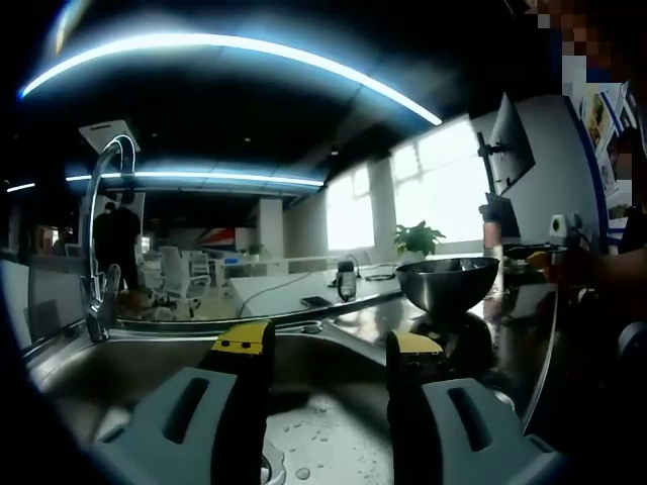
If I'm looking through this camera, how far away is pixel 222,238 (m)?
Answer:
5.13 m
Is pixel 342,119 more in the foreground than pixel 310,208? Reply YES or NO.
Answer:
YES
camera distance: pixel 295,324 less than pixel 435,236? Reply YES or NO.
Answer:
YES
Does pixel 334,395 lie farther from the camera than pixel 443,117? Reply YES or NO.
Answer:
NO
